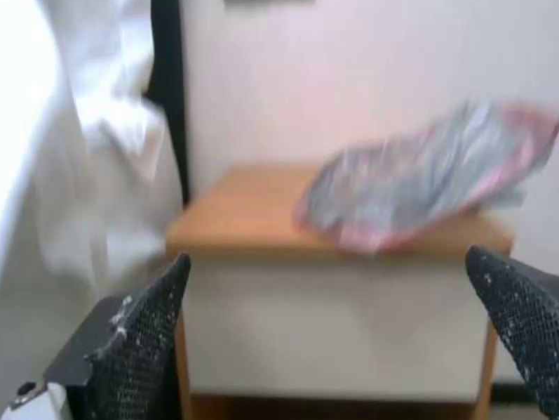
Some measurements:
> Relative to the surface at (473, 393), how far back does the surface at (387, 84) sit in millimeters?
240 mm
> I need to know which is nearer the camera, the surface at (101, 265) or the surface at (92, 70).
The surface at (101, 265)
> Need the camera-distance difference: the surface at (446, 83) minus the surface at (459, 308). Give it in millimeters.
255 mm
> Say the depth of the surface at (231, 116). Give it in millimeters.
696 mm
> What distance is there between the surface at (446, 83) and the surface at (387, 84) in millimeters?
113 mm
